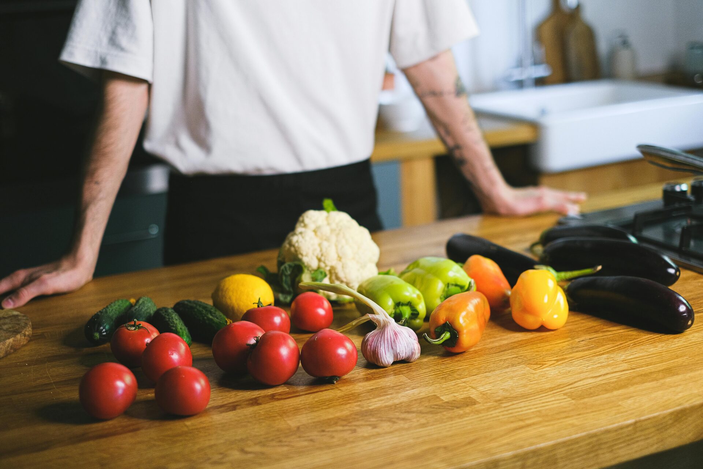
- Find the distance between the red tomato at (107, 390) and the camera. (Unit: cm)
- 116 cm
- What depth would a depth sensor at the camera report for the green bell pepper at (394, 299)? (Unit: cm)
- 135 cm
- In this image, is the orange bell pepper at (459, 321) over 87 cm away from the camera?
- yes
